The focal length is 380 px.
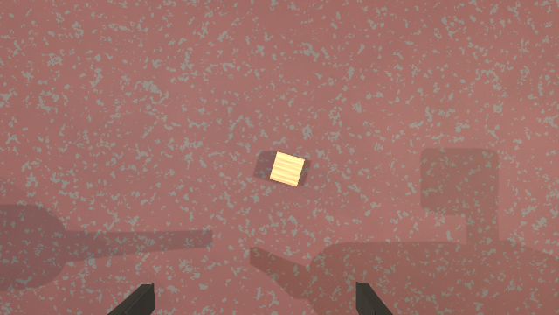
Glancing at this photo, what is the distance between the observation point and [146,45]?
269mm

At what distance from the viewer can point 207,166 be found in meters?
0.272

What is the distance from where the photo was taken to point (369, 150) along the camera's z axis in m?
0.273

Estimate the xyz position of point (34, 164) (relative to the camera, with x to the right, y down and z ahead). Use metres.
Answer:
(-0.177, 0.005, 0.271)

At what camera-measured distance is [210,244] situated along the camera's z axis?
0.899 ft

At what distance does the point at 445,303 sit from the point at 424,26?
20.2 cm

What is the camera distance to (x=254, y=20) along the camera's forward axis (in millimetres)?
269

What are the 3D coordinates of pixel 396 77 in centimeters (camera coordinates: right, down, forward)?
(8.4, -5.8, 27.1)

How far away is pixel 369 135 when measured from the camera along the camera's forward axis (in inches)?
10.73

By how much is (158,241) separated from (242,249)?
61mm

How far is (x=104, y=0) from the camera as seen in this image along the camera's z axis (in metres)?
0.268

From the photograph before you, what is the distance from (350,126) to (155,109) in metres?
0.141

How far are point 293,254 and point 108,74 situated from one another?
185 mm

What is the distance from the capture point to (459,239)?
10.85 inches

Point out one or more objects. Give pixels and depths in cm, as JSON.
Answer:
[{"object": "block", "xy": [286, 169], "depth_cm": 25.4}]
